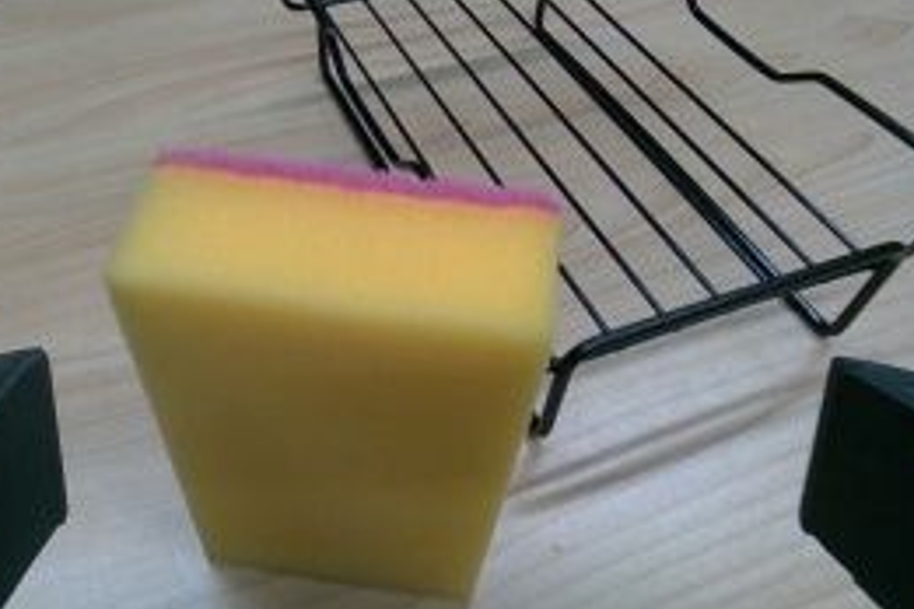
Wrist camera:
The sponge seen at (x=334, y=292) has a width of 6.6 centimeters.
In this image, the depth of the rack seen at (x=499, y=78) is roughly 33.3 centimeters.
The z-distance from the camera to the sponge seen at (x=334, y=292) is 11.3 centimeters.
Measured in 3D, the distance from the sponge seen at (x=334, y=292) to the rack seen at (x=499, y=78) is 25.3 centimeters.
